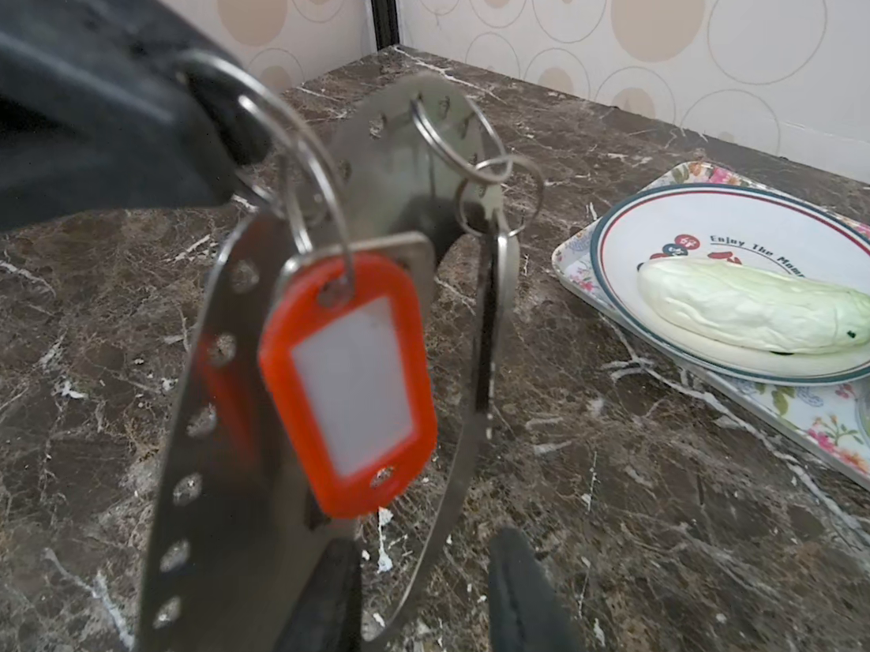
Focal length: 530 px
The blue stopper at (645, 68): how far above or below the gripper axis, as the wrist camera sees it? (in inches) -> Can't see any blue stopper
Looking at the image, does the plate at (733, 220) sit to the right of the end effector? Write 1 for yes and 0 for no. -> 1
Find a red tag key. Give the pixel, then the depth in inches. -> (354, 384), 2.6 inches
